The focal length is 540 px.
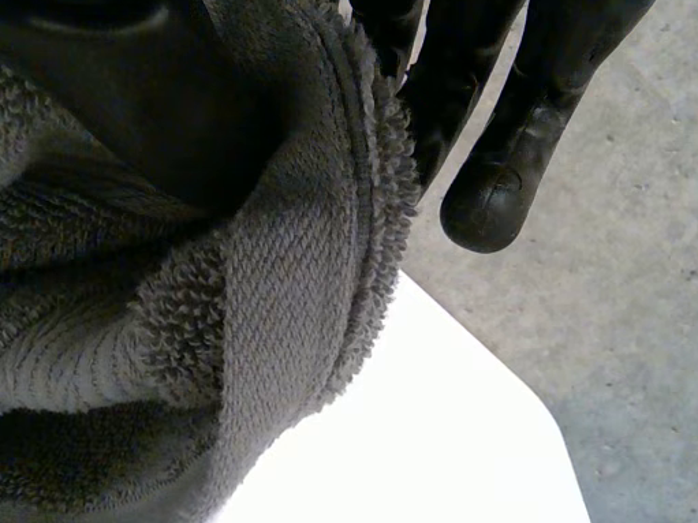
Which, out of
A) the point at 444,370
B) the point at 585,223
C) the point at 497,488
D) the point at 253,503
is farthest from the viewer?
the point at 585,223

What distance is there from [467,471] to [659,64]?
414mm

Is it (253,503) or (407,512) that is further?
(407,512)

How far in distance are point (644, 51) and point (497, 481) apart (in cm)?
41.2

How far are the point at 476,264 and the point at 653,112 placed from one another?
0.225m

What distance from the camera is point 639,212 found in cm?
56.3

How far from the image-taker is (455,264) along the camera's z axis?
2.007ft

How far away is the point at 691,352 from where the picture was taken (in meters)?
0.599

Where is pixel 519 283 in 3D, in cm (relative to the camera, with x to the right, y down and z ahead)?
(18.8, 2.4, 60.7)

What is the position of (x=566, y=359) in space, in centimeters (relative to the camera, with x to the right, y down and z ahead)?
(24.5, 11.1, 62.5)

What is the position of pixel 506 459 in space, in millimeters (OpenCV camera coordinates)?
(127, 161, 446)

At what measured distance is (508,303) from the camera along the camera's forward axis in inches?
24.26

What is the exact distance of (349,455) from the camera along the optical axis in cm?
30.1

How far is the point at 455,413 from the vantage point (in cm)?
44.2

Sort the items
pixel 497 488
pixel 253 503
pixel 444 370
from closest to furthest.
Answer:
pixel 253 503 < pixel 497 488 < pixel 444 370

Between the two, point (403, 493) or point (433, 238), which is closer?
point (403, 493)

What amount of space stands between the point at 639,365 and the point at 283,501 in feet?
1.671

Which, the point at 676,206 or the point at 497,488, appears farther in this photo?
the point at 676,206

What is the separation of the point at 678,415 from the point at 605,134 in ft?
1.081

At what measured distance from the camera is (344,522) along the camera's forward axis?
0.260 meters

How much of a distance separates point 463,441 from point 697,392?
0.355 metres

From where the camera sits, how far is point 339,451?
0.298 m

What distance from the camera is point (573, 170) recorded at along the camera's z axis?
561mm
